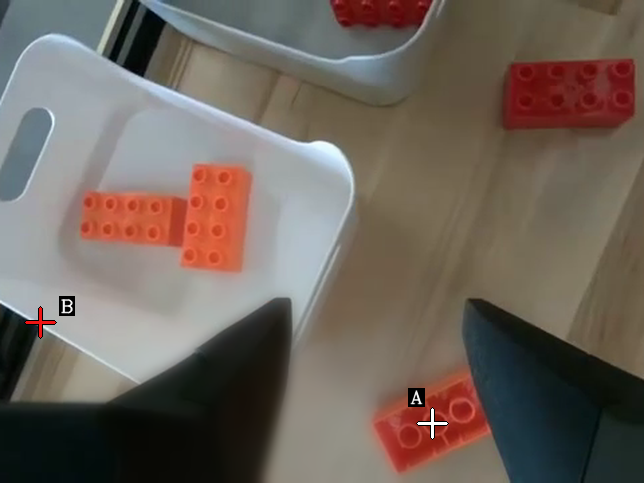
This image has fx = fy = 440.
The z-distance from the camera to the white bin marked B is 21.5 cm.
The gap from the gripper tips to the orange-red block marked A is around 15.3 cm.
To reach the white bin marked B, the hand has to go left.
